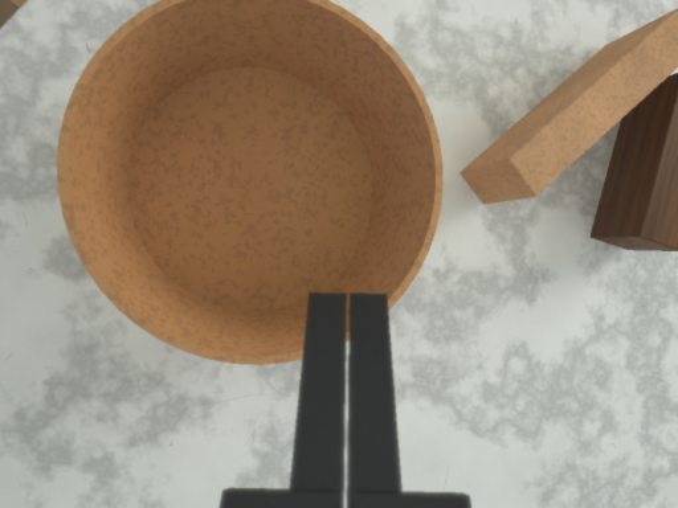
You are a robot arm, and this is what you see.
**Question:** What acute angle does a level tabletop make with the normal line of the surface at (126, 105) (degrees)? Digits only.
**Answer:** 11

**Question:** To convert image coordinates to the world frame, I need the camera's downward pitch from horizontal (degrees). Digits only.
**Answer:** 78

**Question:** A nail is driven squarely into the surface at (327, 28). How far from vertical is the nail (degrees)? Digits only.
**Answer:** 80

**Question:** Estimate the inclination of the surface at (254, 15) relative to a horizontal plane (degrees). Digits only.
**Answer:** 80

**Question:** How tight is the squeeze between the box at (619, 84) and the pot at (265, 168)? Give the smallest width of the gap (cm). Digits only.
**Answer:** 4.8

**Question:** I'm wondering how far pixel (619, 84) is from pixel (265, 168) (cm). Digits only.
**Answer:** 22.3

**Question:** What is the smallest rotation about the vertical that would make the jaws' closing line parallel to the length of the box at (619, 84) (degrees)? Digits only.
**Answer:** 41

